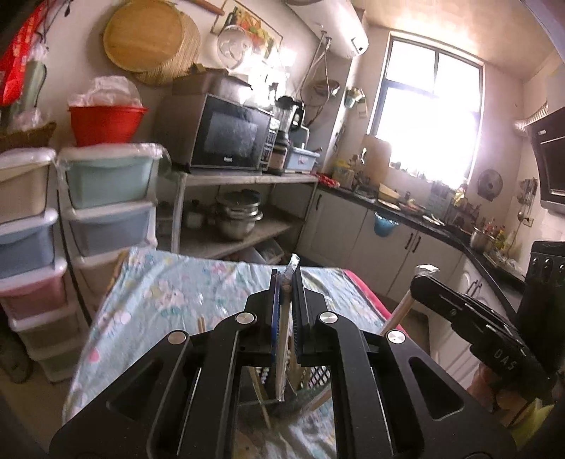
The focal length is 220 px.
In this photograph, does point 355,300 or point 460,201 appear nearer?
point 355,300

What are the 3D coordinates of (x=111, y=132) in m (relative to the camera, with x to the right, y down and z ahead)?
(-0.472, -0.258, 0.424)

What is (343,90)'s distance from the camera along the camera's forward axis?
63.40 inches

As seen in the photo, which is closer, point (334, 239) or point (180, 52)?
point (180, 52)

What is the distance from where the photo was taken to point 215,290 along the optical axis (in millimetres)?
525

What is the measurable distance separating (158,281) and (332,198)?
4.479 feet

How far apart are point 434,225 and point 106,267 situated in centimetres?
195.0

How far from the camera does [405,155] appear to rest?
1788mm

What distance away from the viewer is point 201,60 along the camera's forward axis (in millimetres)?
787

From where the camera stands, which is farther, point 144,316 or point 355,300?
point 355,300

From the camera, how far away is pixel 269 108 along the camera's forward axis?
1.384 metres

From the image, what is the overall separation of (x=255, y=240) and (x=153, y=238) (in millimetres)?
585

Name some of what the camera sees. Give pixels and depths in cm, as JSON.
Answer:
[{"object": "green basket", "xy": [314, 380], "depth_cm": 26.4}]

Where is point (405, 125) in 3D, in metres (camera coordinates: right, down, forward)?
(1.225, -0.994, 1.739)

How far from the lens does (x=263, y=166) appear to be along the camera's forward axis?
3.385 feet

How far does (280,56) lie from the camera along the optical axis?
1207 mm

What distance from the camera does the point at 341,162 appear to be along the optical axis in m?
1.971

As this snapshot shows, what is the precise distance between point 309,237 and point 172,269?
1.316 metres
